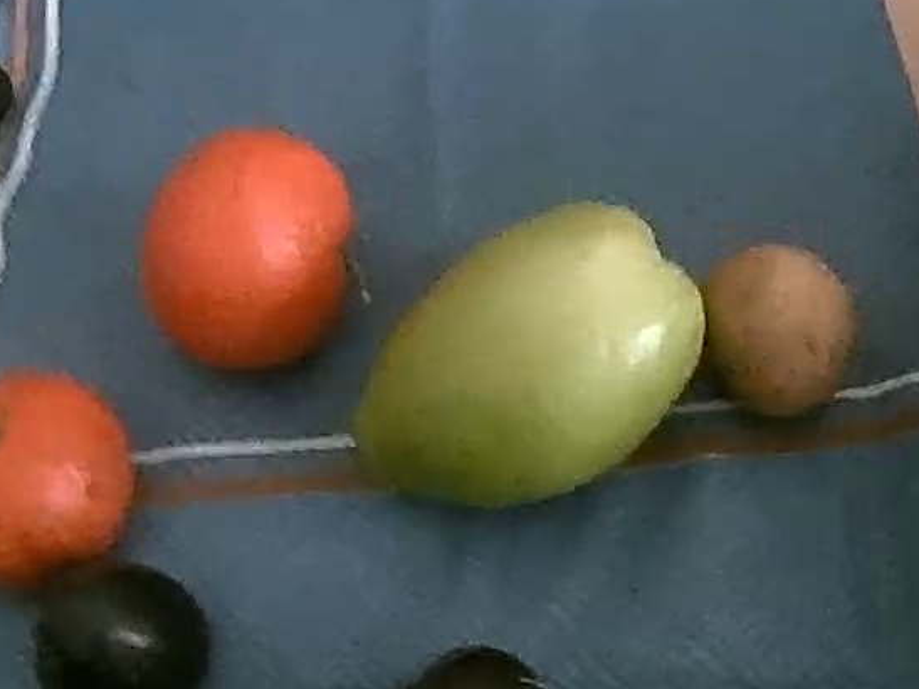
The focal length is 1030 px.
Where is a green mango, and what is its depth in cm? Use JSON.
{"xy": [556, 345], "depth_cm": 13.5}
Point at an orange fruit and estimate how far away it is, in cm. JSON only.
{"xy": [249, 224], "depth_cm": 15.5}
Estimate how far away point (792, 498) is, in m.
0.151
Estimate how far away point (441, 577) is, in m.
0.159
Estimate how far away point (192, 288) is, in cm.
15.8
